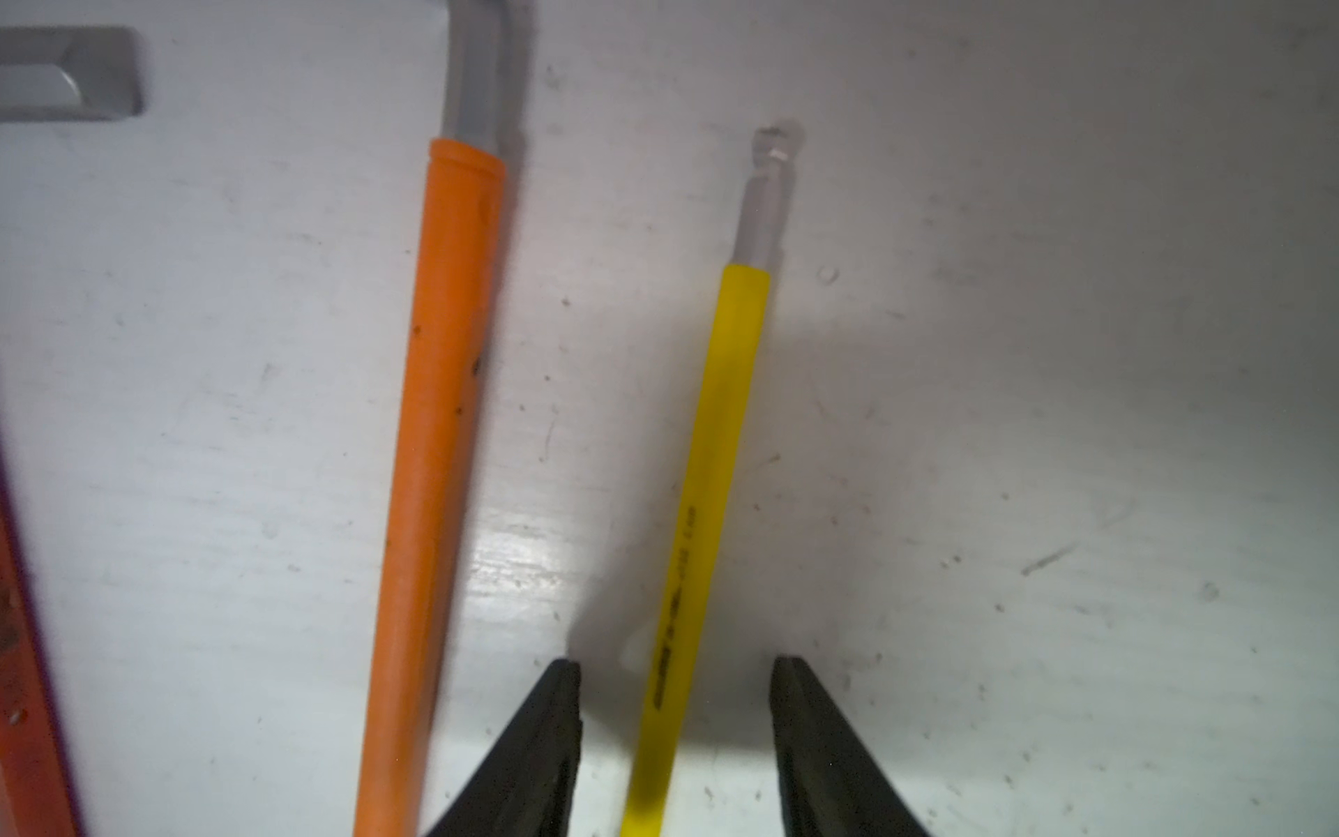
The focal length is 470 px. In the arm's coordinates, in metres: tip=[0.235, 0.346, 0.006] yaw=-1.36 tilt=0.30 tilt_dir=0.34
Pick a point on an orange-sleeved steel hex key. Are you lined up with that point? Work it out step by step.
Orange-sleeved steel hex key: at (462, 201)
Where the gripper would land: (670, 683)
Gap right in the picture ≈ -0.031 m
Gap up in the picture ≈ 0.082 m
Picture right, in the arm's axes = (cos(yaw), sin(yaw)) = (cos(-1.36), sin(-1.36)) = (0.209, -0.978)
Picture up, in the arm's axes = (-sin(yaw), cos(yaw)) = (0.978, 0.209)
Move = gap right × picture right + gap up × picture up = -0.031 × (0.209, -0.978) + 0.082 × (0.978, 0.209) = (0.074, 0.047) m
Target = tip + move = (0.235, 0.346) + (0.074, 0.047) = (0.309, 0.393) m
Distance to move = √(0.074² + 0.047²) = 0.088 m
Lined up (within 0.02 m)? 0.088 ≥ 0.02, so no
